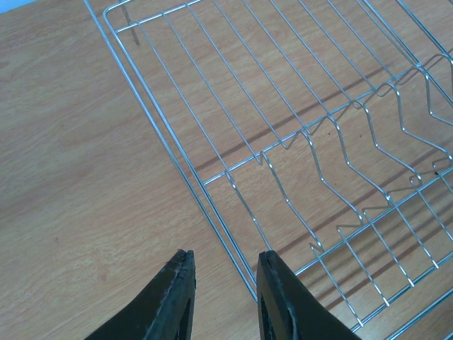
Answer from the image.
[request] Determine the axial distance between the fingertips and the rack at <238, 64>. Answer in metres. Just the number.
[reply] 0.271
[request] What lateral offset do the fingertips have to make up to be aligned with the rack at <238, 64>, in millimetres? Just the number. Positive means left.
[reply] -11
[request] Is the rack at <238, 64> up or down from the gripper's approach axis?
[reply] up
